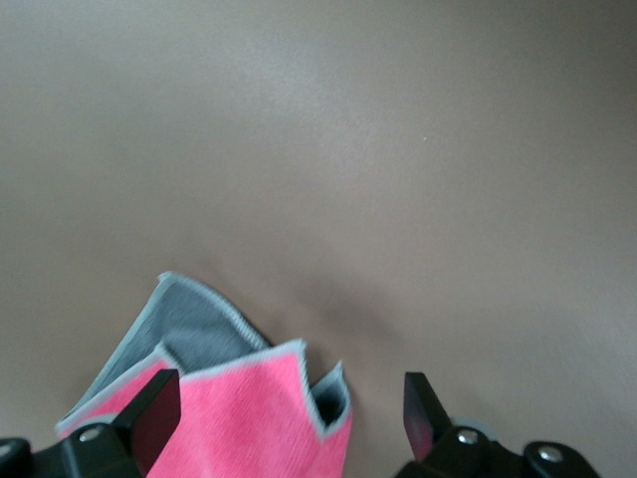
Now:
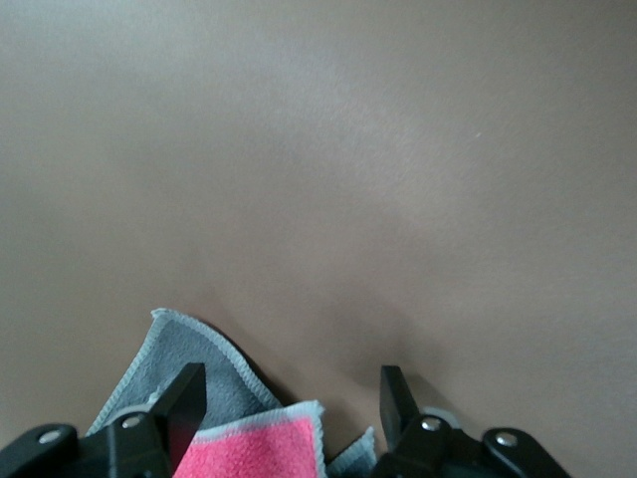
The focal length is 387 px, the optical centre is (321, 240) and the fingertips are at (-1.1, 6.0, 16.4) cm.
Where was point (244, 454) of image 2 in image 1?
[241, 384]
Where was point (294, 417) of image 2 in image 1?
[283, 353]
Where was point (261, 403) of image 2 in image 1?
[252, 347]
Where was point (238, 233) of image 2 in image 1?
[231, 211]
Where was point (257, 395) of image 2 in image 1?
[249, 342]
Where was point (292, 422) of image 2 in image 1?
[281, 357]
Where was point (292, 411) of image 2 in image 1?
[279, 351]
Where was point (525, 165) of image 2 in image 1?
[458, 164]
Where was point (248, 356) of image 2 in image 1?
[241, 309]
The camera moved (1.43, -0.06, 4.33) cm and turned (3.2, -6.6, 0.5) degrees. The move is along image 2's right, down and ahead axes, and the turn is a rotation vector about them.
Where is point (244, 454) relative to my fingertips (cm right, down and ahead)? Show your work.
In image 1: (241, 384)
Lens distortion: small
Without the rotation = (241, 384) rotated by (-3.2, 6.6, -0.5) degrees = (287, 407)
Disparity in y = 407 - 454 = -47 px
Pixels from centre = 407 - 240 = 167 px
Depth = (focal length * move down - pixels from centre * move ahead) / disparity = (387 * (-0.06) - 167 * 4.33) / (-47) = (-23.22 - 723.11) / (-47) = -746.33 / (-47) = 15.9 cm
Right of the camera = (x - centre x) * depth / focal length = (244 - 321) * 15.9 / 387 = -3.2 cm
Down from the camera = (y - centre y) * depth / focal length = (454 - 240) * 15.9 / 387 = 8.8 cm
Offset = (right, down, depth) - fingertips = (-3.2, 8.8, 15.9) - (-1.1, 6.0, 16.4) = (-2.1, 2.8, -0.5) cm
Between the fingers? no
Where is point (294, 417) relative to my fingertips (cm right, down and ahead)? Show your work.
In image 1: (283, 353)
Lens distortion: small
Without the rotation = (283, 353) rotated by (-3.2, 6.6, -0.5) degrees = (329, 376)
Disparity in y = 376 - 417 = -41 px
Pixels from centre = 376 - 240 = 136 px
Depth = (focal length * move down - pixels from centre * move ahead) / disparity = (387 * (-0.06) - 136 * 4.33) / (-41) = (-23.22 - 588.88) / (-41) = -612.1 / (-41) = 14.9 cm
Right of the camera = (x - centre x) * depth / focal length = (294 - 321) * 14.9 / 387 = -1.0 cm
Down from the camera = (y - centre y) * depth / focal length = (417 - 240) * 14.9 / 387 = 6.8 cm
Offset = (right, down, depth) - fingertips = (-1.0, 6.8, 14.9) - (-1.1, 6.0, 16.4) = (0.1, 0.8, -1.5) cm
Between the fingers? yes
